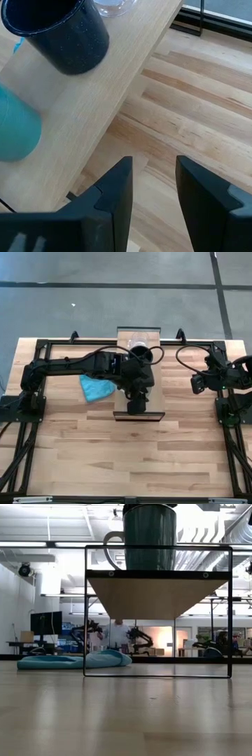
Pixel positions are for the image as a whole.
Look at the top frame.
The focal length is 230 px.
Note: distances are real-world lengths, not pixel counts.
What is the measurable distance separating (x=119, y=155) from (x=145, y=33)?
0.212 m

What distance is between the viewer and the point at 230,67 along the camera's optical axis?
1.342 ft

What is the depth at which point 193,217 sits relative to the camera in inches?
3.18

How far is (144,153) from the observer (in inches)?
15.77

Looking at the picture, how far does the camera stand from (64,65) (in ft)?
0.930

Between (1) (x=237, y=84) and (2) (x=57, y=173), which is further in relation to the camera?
(1) (x=237, y=84)

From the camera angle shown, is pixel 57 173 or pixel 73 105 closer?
pixel 57 173

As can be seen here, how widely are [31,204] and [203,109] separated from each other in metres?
0.305

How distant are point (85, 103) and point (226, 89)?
0.258 metres

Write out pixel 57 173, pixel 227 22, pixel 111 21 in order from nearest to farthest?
pixel 57 173
pixel 111 21
pixel 227 22

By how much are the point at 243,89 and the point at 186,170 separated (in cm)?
36.5

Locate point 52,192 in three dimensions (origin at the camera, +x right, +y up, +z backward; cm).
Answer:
(-8.5, -7.7, -26.4)

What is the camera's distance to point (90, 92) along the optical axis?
29.3 centimetres

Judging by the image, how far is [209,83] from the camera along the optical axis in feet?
1.347

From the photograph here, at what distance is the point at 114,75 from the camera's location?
29.2cm

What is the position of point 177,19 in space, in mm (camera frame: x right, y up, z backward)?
(107, 222, -465)

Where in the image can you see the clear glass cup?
[115,7]

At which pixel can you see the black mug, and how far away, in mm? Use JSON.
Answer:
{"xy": [58, 31], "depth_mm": 224}

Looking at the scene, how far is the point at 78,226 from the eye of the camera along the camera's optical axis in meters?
0.035

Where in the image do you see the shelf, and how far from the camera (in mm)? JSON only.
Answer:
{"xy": [82, 120], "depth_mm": 284}
